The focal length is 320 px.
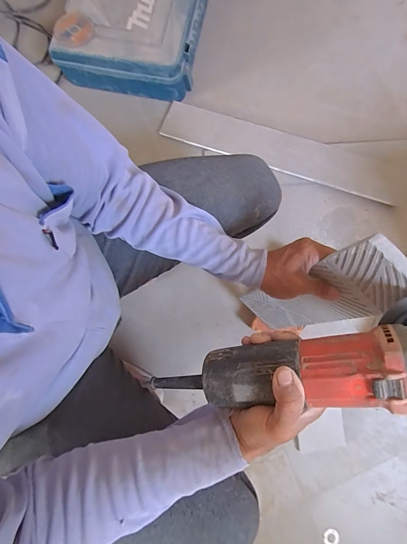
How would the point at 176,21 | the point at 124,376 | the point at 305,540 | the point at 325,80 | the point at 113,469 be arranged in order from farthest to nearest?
the point at 325,80 → the point at 176,21 → the point at 305,540 → the point at 124,376 → the point at 113,469

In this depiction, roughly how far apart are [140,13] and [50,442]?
83.1cm

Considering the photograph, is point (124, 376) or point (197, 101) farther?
point (197, 101)

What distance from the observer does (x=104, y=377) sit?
46.3cm

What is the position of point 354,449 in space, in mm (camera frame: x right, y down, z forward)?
(313, 361, 628)

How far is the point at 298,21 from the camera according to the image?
779 millimetres

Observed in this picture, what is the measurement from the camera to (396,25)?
30.08 inches

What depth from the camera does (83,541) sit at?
0.997 ft

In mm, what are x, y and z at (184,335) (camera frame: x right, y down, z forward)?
(-36, 136, 708)

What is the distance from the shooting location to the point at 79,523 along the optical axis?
0.304m

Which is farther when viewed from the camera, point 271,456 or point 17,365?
point 271,456

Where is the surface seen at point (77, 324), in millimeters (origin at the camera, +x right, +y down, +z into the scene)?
(-137, 57, 375)

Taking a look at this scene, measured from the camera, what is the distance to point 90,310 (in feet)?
1.323

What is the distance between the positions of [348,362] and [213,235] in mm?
215

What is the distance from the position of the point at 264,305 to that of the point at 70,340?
337mm

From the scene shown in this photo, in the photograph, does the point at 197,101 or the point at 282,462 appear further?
the point at 197,101

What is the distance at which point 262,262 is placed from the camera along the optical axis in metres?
0.387

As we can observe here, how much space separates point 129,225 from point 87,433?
0.257 metres

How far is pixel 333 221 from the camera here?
722 mm

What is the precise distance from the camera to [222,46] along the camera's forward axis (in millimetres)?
815

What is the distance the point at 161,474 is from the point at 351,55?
3.178 ft

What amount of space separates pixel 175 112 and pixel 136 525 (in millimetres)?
780

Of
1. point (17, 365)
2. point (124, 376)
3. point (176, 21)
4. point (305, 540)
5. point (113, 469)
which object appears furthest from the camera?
point (176, 21)
